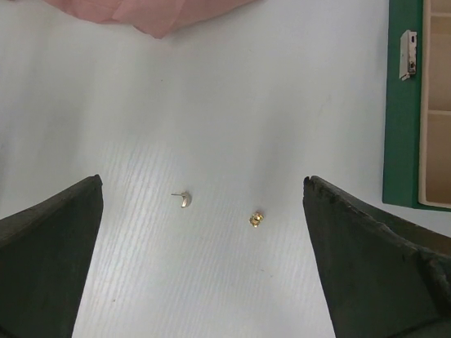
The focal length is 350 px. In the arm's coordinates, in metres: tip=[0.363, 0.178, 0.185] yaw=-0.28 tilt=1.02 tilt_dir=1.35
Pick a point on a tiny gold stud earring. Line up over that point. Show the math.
Tiny gold stud earring: pixel (185, 195)
Going straight down, the gripper lands at: (224, 186)
Error right in the image ≈ -0.035 m
Error up in the image ≈ -0.008 m
Image right, in the arm's axes = (cos(yaw), sin(yaw)) = (cos(-0.28), sin(-0.28)) = (0.961, -0.276)
Image up, in the arm's axes = (-sin(yaw), cos(yaw)) = (0.276, 0.961)
Move = error right × image right + error up × image up = -0.035 × (0.961, -0.276) + (-0.008) × (0.276, 0.961) = (-0.036, 0.002) m
Goal = tip + move = (0.363, 0.178) + (-0.036, 0.002) = (0.327, 0.180) m
Distance to move = √((-0.036)² + 0.002²) = 0.036 m
Already lined up (within 0.02 m)? 0.036 ≥ 0.02, so no
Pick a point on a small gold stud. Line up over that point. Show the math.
Small gold stud: pixel (256, 219)
Going straight down, the gripper lands at: (224, 186)
Error right in the image ≈ 0.028 m
Error up in the image ≈ -0.029 m
Image right, in the arm's axes = (cos(yaw), sin(yaw)) = (cos(-0.28), sin(-0.28)) = (0.961, -0.276)
Image up, in the arm's axes = (-sin(yaw), cos(yaw)) = (0.276, 0.961)
Move = error right × image right + error up × image up = 0.028 × (0.961, -0.276) + (-0.029) × (0.276, 0.961) = (0.019, -0.036) m
Goal = tip + move = (0.363, 0.178) + (0.019, -0.036) = (0.382, 0.142) m
Distance to move = √(0.019² + (-0.036)²) = 0.041 m
Already lined up (within 0.02 m)? 0.041 ≥ 0.02, so no
